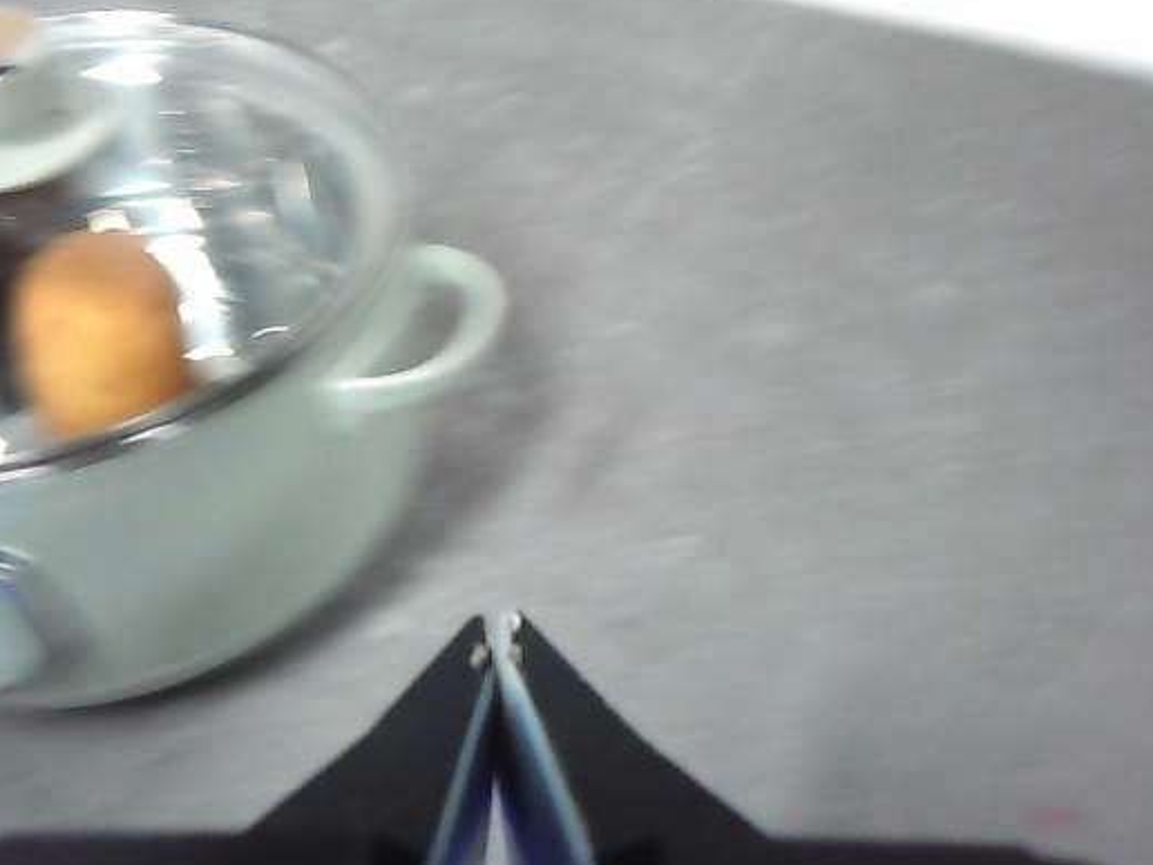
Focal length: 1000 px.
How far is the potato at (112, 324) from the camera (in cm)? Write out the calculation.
Actual size ≈ 5.8 cm
Endpoints: (11, 352), (177, 307)
Apparent size = sqrt((177 - 11)^2 + (352 - 307)^2) = 172 px
Distance = focal length * actual size / apparent size = 1000 * 5.8 / 172 = 33.7 cm
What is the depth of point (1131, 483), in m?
0.420
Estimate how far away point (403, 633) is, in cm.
37.8
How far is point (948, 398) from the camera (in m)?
0.453
